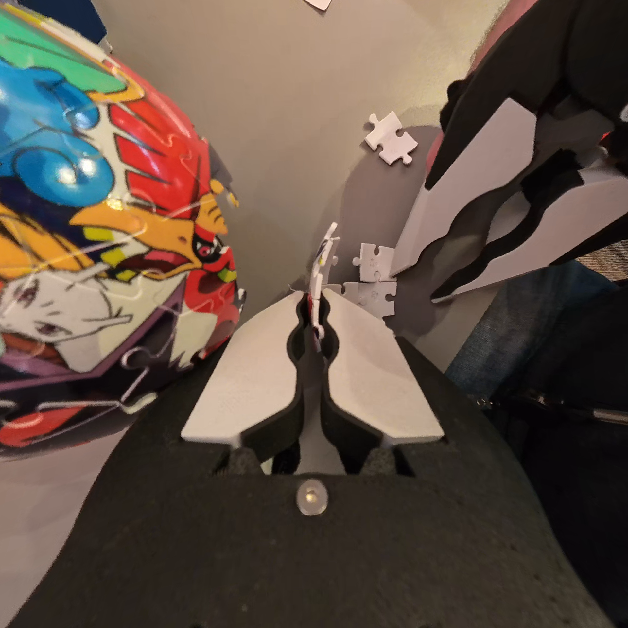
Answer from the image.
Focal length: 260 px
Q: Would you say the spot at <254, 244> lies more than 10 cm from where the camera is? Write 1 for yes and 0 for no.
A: 1
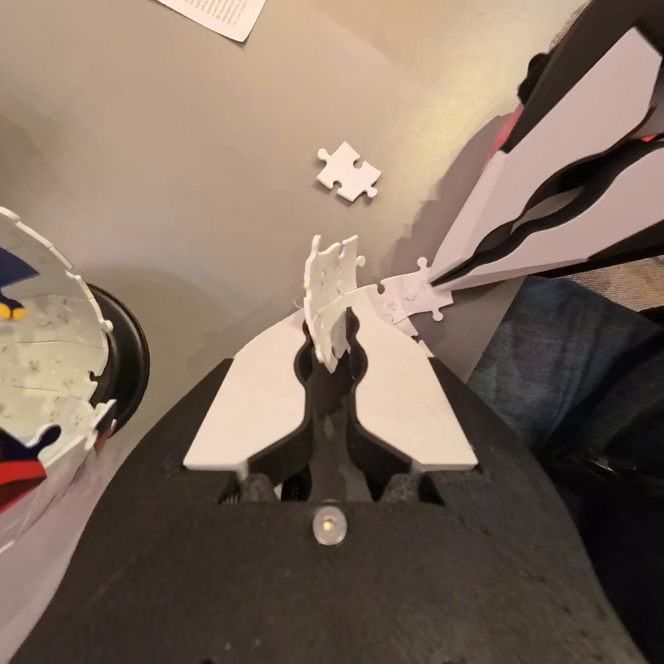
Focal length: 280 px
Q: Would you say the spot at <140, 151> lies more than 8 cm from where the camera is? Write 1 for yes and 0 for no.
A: 1
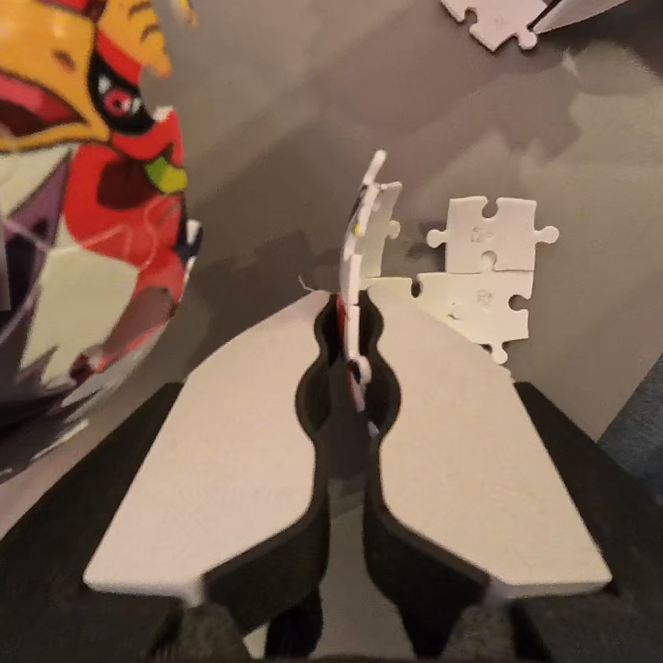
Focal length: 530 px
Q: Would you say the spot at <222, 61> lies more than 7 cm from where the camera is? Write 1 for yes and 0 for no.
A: 1
